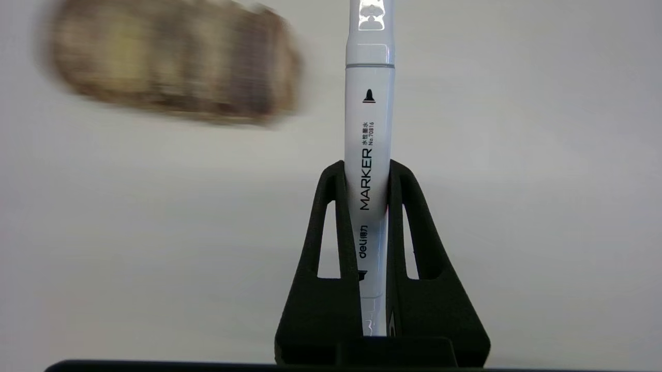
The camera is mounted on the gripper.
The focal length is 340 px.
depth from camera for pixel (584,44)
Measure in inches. 7.5 inches
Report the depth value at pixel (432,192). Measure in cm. 19.6 centimetres
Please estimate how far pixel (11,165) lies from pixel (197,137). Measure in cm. 13.9 centimetres
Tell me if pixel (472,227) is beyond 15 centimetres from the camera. yes
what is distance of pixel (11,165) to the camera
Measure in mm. 233 millimetres
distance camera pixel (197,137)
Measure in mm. 216 millimetres
